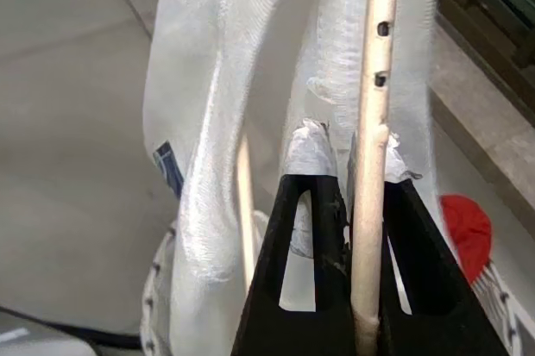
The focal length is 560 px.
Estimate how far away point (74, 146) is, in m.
0.988
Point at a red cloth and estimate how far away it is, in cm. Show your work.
Location: (465, 217)
Edges: (458, 195), (483, 268)
Size in the image = √((483 − 458)² + (268 − 195)²) = 77 px
True size ≈ 7.9 cm
Distance from the camera = focal length × true size / size in the image = 560 × 7.9 / 77 = 57.5 cm
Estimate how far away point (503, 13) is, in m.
0.799
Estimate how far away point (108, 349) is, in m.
0.803
